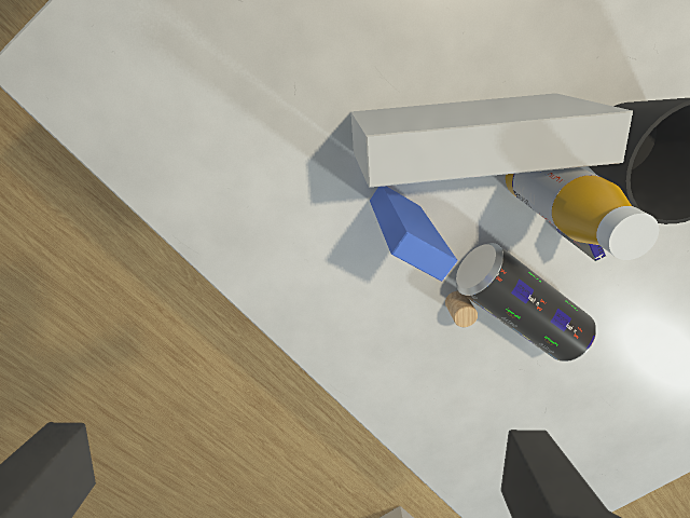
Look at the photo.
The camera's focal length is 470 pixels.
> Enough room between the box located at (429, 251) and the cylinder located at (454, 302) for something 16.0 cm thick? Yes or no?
No
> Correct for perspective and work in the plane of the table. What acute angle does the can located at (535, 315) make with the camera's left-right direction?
38°
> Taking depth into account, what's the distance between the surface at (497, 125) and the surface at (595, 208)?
8.2 cm
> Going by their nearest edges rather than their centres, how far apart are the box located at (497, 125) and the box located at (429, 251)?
2.7 cm
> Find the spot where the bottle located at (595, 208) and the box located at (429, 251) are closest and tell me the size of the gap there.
7.6 cm
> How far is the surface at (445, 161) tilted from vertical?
90°
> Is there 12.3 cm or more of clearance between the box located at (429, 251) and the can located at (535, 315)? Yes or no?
No
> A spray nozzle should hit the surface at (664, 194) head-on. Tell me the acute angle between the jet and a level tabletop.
10°
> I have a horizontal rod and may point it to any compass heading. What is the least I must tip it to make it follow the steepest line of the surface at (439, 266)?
0°
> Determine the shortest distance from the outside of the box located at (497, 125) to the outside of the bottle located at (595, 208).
1.1 cm
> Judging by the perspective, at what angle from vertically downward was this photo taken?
26°
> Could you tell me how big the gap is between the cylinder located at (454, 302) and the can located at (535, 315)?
0.4 cm
